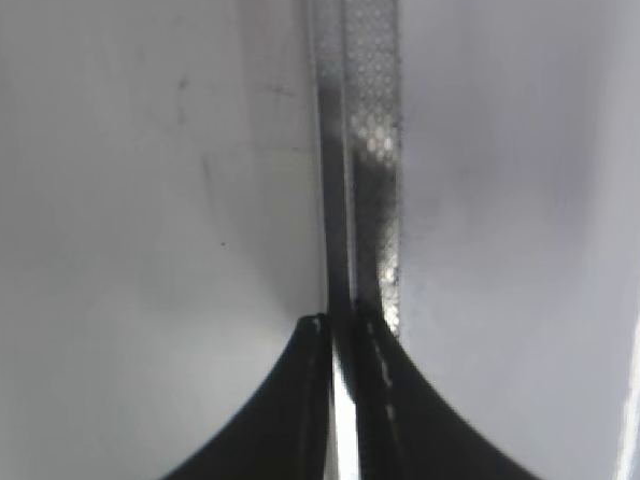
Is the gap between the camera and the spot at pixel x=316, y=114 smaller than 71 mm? nope
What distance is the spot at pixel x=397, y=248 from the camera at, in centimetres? around 10.9 cm
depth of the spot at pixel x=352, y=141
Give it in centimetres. around 10.0 cm
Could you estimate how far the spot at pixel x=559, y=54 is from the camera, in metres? around 0.098 m
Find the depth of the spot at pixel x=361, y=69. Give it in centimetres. around 9.5 cm
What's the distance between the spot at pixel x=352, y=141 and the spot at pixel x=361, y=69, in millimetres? around 13 mm
